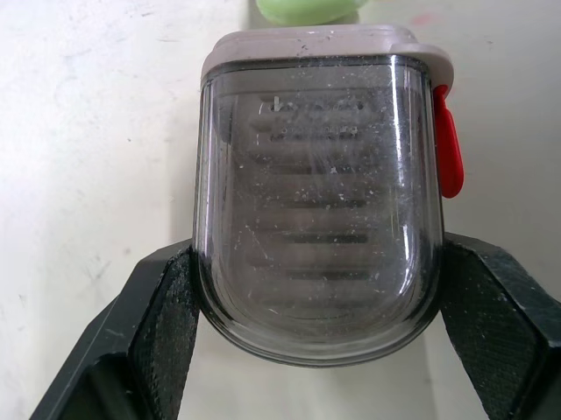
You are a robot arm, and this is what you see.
<question>depth check: the surface at 385,152 beyond the surface at 524,351?</question>
<answer>Yes</answer>
<question>Judging by depth only, is the surface at 156,53 nearer to the viewer than the surface at 178,318?</question>
<answer>No</answer>
<question>Which is closest to the camera between the surface at 482,40 and the surface at 421,274?</question>
<answer>The surface at 421,274</answer>
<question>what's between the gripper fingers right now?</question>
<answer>a clear plastic container</answer>
<question>The red clasp at 449,144: less than 8 inches from camera?</question>
<answer>Yes</answer>
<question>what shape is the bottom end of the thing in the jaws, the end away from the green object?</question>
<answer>It's rounded, with broad curved corners.</answer>
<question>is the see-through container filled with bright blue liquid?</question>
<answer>no, no blue liquid in it</answer>
